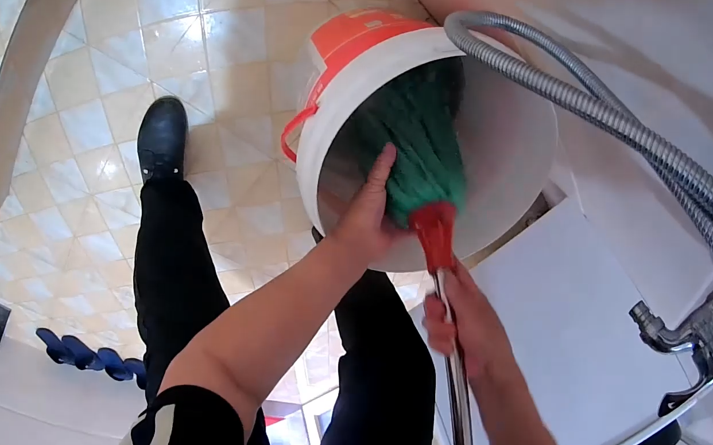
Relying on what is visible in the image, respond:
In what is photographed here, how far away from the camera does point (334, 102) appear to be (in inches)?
12.20

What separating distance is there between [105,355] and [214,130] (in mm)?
983

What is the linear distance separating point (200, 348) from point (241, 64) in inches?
19.03

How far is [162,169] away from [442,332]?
0.527 m

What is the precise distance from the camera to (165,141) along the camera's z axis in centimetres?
55.2

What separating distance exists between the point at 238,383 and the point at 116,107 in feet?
1.810

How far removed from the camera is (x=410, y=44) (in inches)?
11.52

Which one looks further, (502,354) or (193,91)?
(193,91)

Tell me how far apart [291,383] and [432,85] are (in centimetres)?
188.5

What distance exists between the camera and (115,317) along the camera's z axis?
2.893ft

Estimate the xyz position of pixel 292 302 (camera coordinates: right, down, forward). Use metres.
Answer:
(-0.058, 0.072, 0.311)

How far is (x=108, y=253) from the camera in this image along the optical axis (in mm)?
710

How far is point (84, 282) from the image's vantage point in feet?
2.481

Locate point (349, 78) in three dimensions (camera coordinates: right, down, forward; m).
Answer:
(-0.006, -0.132, 0.307)

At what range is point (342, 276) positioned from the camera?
357 millimetres

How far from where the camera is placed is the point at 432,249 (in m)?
0.391

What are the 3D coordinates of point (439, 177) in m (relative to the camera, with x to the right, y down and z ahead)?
(0.093, -0.051, 0.387)

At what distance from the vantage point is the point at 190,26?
18.68 inches

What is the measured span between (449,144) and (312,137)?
187mm
